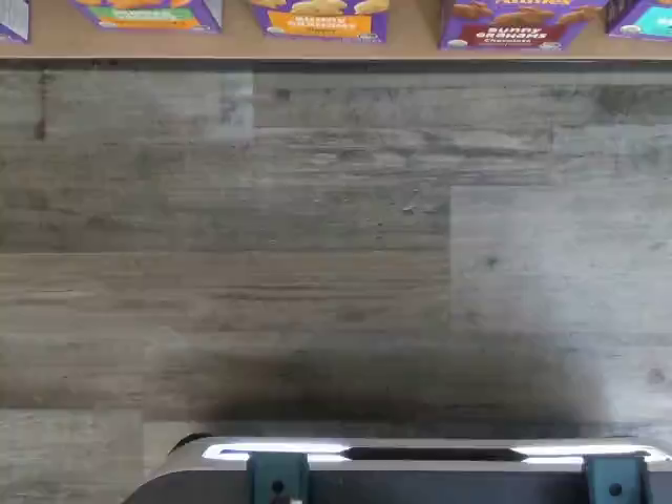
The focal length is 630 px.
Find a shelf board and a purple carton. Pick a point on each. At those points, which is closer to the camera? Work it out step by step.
Shelf board: pixel (64, 36), depth ≈ 73.0 cm
Purple carton: pixel (341, 20), depth ≈ 65.3 cm
Depths: 65.3 < 73.0
Closer: purple carton
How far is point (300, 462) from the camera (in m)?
0.461
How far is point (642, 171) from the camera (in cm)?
78.3
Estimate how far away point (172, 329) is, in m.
0.800
